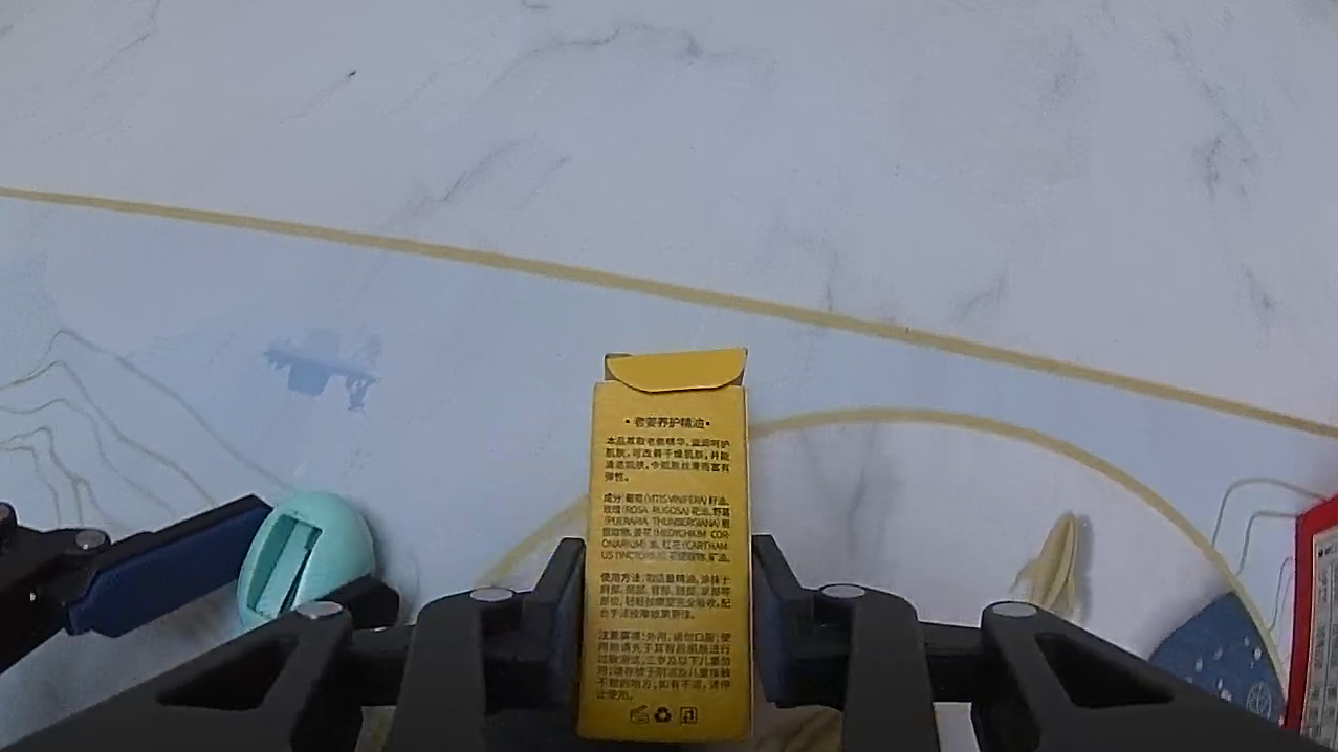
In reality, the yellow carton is 2.7 centimetres wide.
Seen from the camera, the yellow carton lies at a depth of 12.3 centimetres.
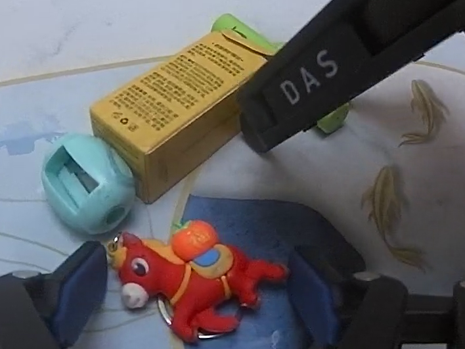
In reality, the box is 4.1 centimetres wide.
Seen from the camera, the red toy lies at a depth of 14.8 centimetres.
